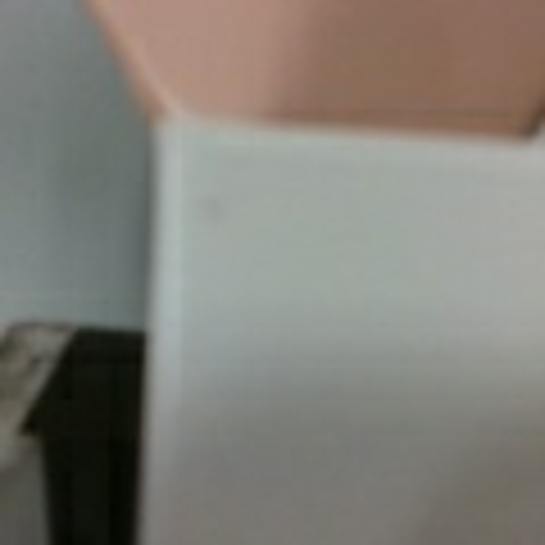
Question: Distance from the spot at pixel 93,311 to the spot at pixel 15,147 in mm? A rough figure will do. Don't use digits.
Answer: Sixty millimetres.

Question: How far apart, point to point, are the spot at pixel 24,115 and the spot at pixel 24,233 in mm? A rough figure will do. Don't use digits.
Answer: Thirty-nine millimetres.

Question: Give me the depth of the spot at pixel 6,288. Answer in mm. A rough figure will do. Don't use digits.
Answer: Two hundred forty millimetres.

